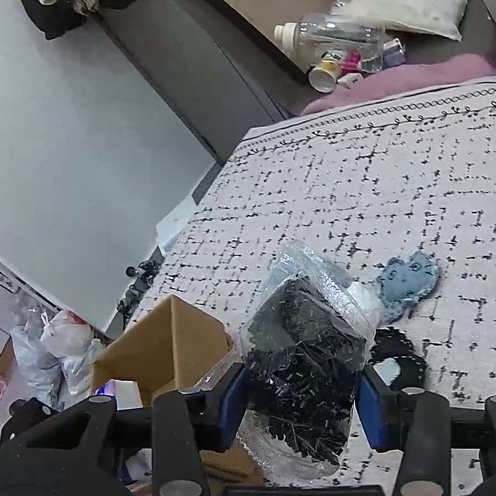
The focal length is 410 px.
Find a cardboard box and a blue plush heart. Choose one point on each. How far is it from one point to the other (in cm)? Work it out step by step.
Cardboard box: pixel (175, 344), depth: about 35.1 cm
Blue plush heart: pixel (405, 282), depth: about 34.9 cm
Offset in the image plane: about 20.9 cm
Depth offset = 35.1 - 34.9 = 0.2 cm
Straight-line distance = sqrt(offset in the image plane^2 + depth offset^2) = sqrt(20.9^2 + 0.2^2) = 20.9 cm
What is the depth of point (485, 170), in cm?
38.7
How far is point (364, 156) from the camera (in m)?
0.517
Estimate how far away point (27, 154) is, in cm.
116.9
